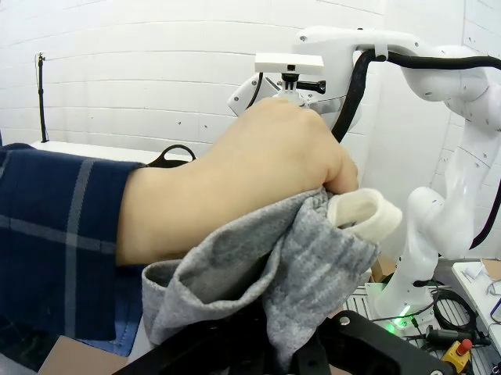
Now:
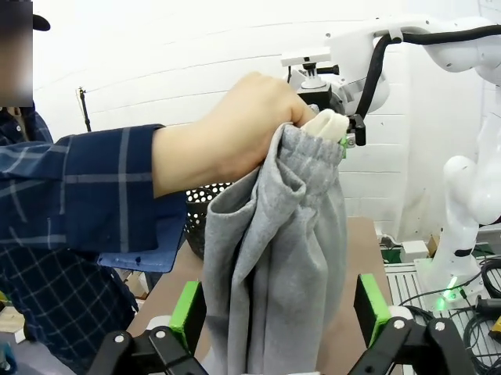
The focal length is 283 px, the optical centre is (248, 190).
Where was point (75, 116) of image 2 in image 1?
[30, 84]
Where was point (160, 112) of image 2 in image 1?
[119, 92]
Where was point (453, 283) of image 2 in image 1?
[406, 311]
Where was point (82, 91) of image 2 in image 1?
[41, 58]
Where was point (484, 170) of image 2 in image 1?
[456, 207]
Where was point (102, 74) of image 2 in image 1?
[66, 44]
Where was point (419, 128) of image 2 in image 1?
[378, 150]
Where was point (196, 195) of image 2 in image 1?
hidden
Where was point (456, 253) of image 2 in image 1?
[415, 284]
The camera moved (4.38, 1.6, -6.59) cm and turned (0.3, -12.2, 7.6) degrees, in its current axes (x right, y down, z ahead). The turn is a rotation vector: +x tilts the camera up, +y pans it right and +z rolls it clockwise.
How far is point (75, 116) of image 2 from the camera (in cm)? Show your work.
In image 1: (30, 84)
Lens distortion: too large to triangulate
Depth ≈ 199.7 cm
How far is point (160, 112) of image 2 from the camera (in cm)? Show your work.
In image 1: (119, 92)
Lens distortion: too large to triangulate
Depth ≈ 184.9 cm
